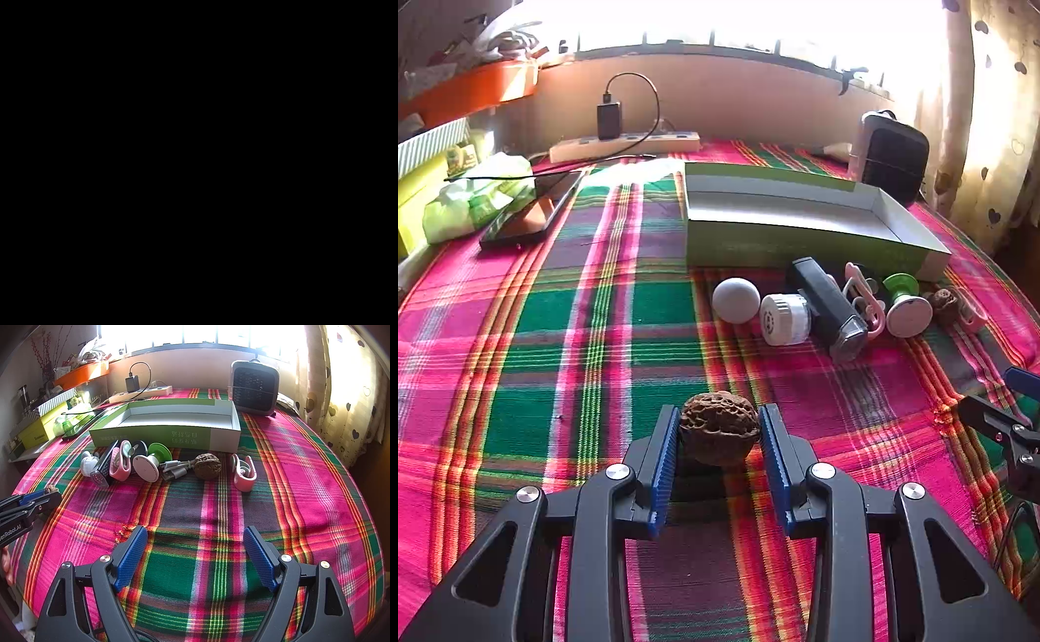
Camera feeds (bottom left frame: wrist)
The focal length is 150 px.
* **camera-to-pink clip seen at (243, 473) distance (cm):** 15.1
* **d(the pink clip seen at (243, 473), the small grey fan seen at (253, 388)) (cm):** 24.5
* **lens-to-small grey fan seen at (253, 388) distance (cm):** 25.9
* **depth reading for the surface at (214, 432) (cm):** 17.8
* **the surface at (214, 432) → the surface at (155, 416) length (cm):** 17.8
